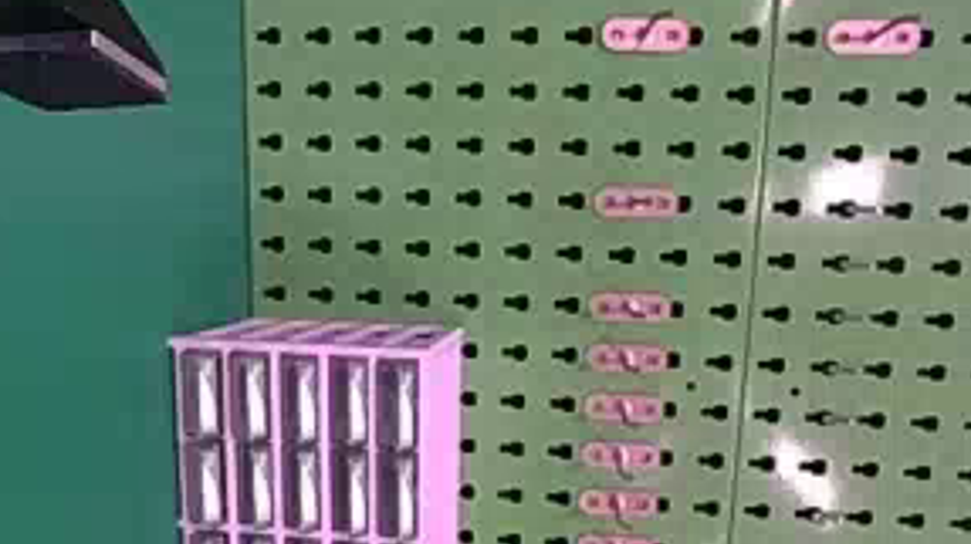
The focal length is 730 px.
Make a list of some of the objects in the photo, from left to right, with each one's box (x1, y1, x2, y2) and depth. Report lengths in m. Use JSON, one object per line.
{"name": "pink pegboard hook", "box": [579, 490, 660, 520], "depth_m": 0.738}
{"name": "pink pegboard hook", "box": [582, 443, 663, 476], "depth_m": 0.727}
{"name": "pink pegboard hook", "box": [585, 392, 667, 426], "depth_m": 0.720}
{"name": "pink pegboard hook", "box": [589, 345, 670, 375], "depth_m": 0.710}
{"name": "pink pegboard hook", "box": [589, 291, 677, 324], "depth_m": 0.701}
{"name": "pink pegboard hook", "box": [595, 186, 680, 220], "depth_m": 0.689}
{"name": "pink pegboard hook", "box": [602, 14, 694, 54], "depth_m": 0.653}
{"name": "pink pegboard hook", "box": [826, 17, 927, 57], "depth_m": 0.634}

